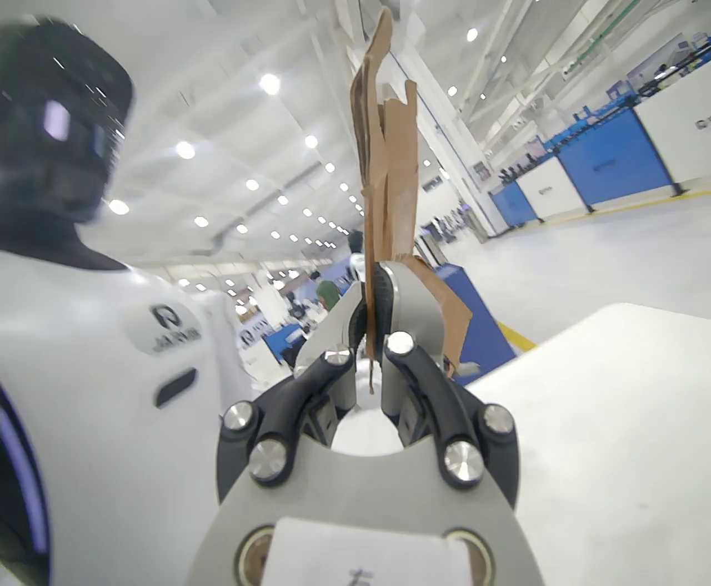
Query: What is the depth value of point (373, 314), in feet?
Result: 0.4 feet
Query: What is the depth value of point (144, 222), in feet?
Result: 15.2 feet
Query: What is the depth value of point (105, 28), in feet?
Result: 7.3 feet
Query: What is the depth value of point (576, 135), in feet?
Result: 11.8 feet
Query: What is the depth value of point (529, 40), in feet?
Result: 14.5 feet
Query: What is the depth value of point (510, 80), in feet?
Result: 17.1 feet
